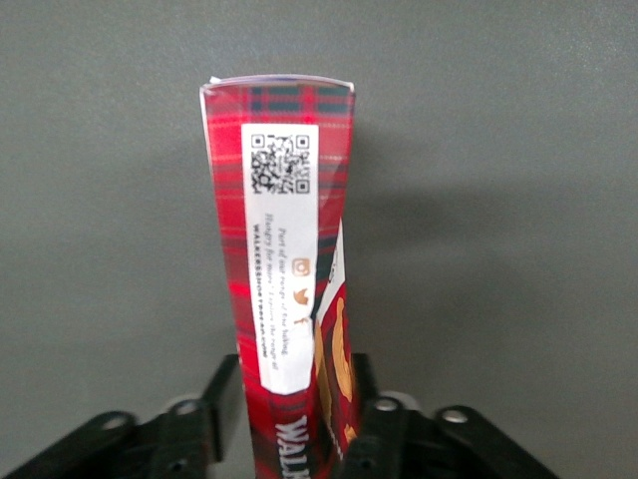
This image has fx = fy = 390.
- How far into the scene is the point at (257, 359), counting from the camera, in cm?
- That's 10.6 cm.
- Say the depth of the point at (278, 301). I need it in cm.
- Looks like 10.2 cm.
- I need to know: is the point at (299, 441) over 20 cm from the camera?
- No
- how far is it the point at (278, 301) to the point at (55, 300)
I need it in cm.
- Looks like 17.9 cm.
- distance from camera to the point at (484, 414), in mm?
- About 238 mm.
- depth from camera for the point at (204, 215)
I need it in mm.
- I'd say 206 mm.
